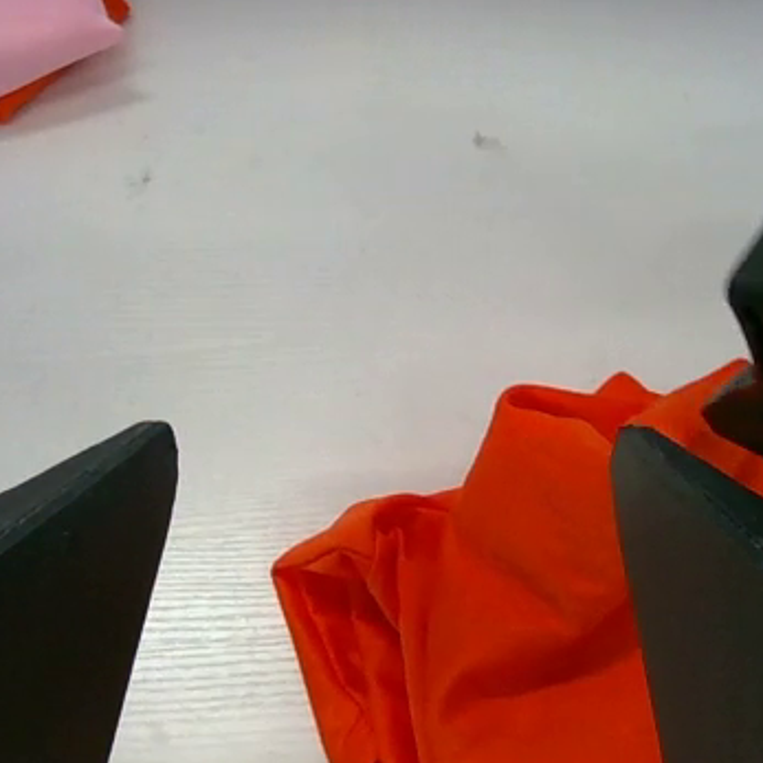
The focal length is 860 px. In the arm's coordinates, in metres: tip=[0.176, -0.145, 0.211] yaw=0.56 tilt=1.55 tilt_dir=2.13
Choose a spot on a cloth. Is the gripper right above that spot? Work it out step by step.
Cloth: pixel (462, 627)
Going straight down, the gripper lands at: (360, 728)
Offset right in the picture ≈ 0.031 m
Offset up in the picture ≈ 0.023 m
Picture right, in the arm's axes = (cos(yaw), sin(yaw)) = (cos(0.56), sin(0.56)) = (0.847, 0.531)
Picture up, in the arm's axes = (-sin(yaw), cos(yaw)) = (-0.531, 0.847)
Move = offset right · picture right + offset up · picture up = 0.031 · (0.847, 0.531) + 0.023 · (-0.531, 0.847) = (0.014, 0.036) m
Target = tip + move = (0.176, -0.145) + (0.014, 0.036) = (0.190, -0.109) m
Length of the move = √(0.014² + 0.036²) = 0.039 m
Lined up (within 0.02 m)? 0.039 ≥ 0.02, so no
